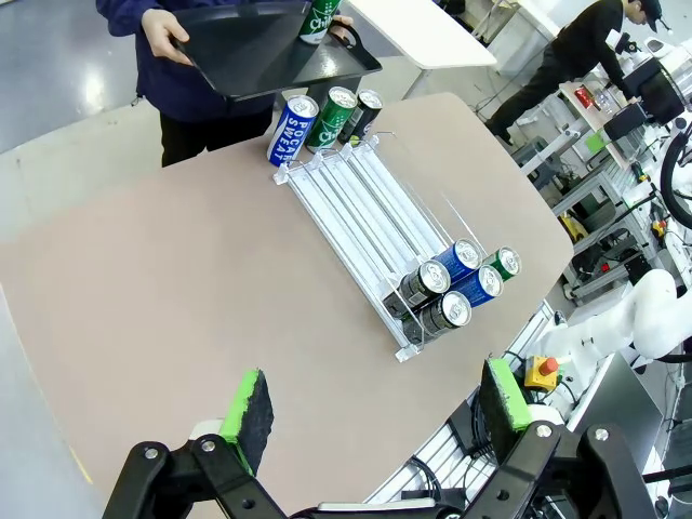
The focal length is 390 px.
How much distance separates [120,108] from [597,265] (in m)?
2.998

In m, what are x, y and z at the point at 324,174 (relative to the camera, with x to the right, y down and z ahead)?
(-0.037, -0.164, 0.701)

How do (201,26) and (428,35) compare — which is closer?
(201,26)

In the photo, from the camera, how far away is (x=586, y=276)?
2304 millimetres

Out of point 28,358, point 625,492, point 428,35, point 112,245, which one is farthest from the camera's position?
point 428,35

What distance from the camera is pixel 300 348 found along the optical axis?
21.83 inches

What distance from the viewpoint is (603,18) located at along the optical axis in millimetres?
1382

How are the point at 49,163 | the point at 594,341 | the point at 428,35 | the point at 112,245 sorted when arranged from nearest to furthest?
1. the point at 112,245
2. the point at 594,341
3. the point at 428,35
4. the point at 49,163

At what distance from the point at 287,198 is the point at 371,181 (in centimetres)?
17.9

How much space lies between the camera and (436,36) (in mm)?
1255

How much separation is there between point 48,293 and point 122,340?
5.20 inches

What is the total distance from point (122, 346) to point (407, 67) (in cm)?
291.8

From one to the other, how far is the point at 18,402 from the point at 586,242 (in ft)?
8.344

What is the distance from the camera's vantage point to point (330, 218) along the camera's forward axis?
0.662 meters

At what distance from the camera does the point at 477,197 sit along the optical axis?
87.9 centimetres

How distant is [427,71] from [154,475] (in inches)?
60.73

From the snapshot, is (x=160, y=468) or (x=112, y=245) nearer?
(x=160, y=468)

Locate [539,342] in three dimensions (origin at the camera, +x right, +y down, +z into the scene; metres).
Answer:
(0.534, 0.214, 0.978)

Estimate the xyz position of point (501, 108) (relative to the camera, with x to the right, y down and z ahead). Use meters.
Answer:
(1.023, -1.024, 2.299)

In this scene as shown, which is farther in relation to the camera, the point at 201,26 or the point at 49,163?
the point at 49,163

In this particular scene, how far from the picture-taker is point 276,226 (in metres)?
0.623

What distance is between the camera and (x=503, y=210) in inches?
35.59

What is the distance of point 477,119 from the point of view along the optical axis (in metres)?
1.055
